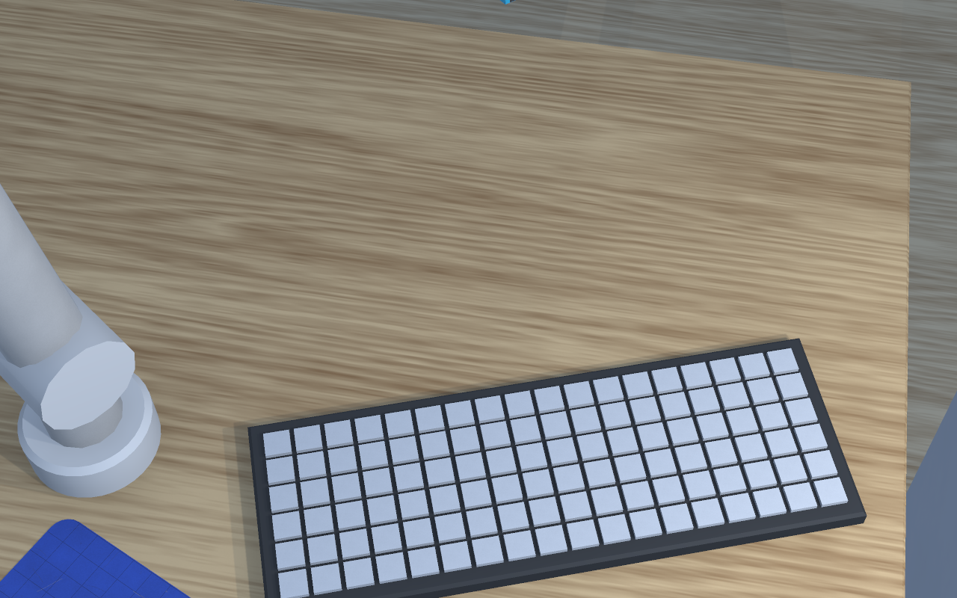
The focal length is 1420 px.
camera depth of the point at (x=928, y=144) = 208.9 cm
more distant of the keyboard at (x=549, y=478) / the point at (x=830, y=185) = the point at (x=830, y=185)
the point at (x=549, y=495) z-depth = 85.5 cm
